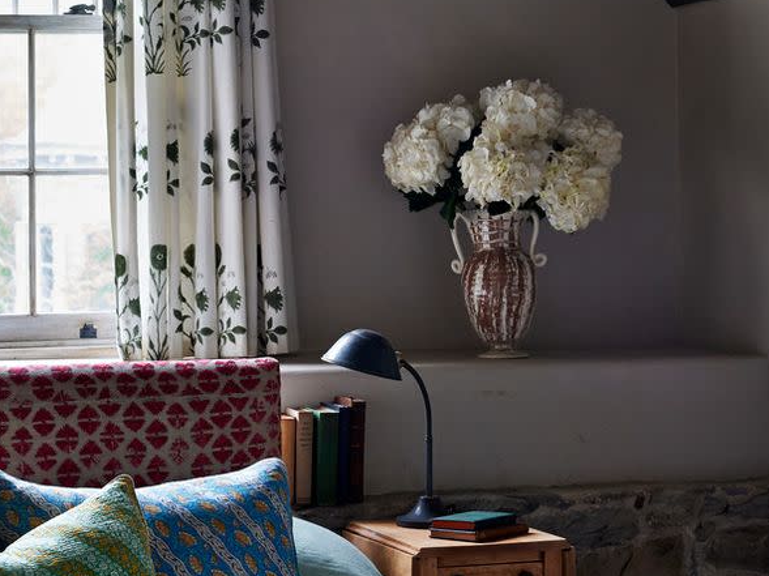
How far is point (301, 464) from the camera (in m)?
4.445
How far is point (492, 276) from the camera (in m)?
4.871
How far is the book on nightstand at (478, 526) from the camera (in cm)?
423.0
